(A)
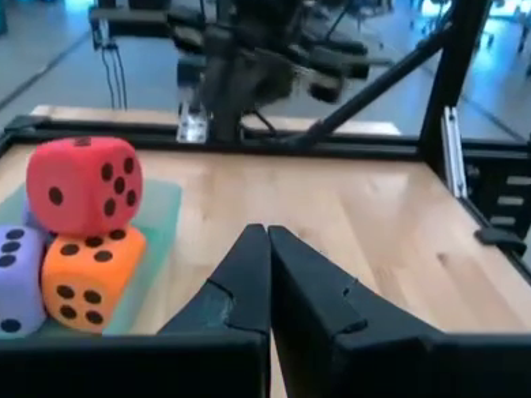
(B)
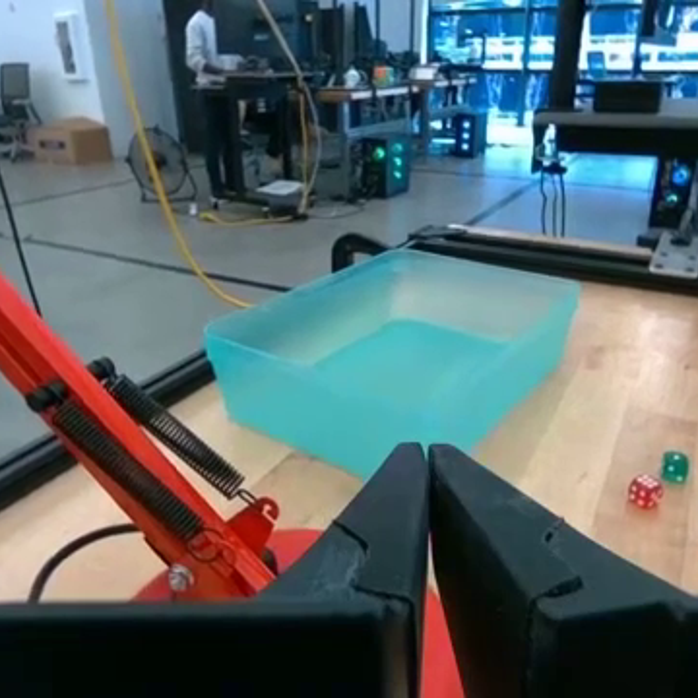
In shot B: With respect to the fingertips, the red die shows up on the right side of the frame.
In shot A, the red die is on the left.
